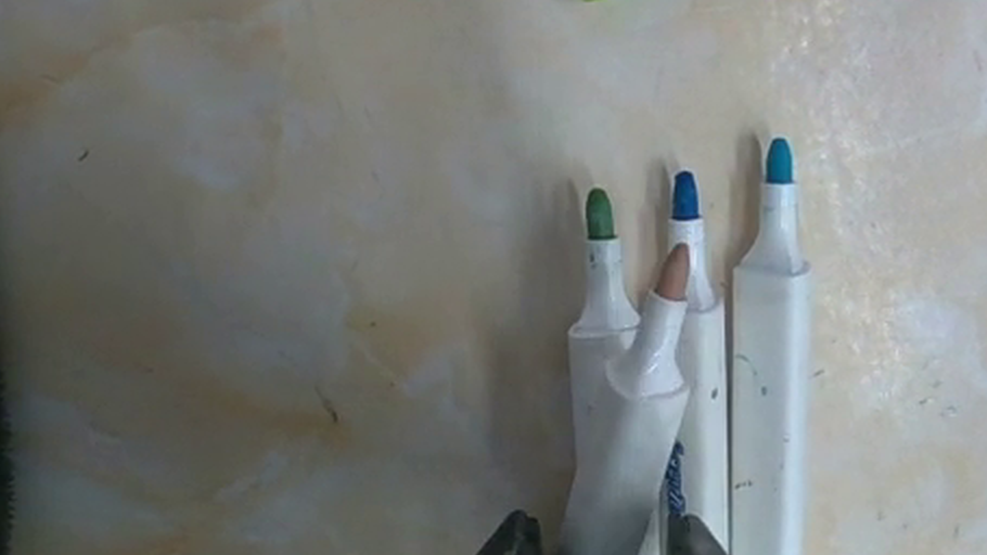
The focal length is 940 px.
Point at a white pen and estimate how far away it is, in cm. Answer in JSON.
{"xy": [771, 289], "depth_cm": 14.6}
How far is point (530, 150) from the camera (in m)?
0.139
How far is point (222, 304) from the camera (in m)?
0.137
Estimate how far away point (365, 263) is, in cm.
14.0
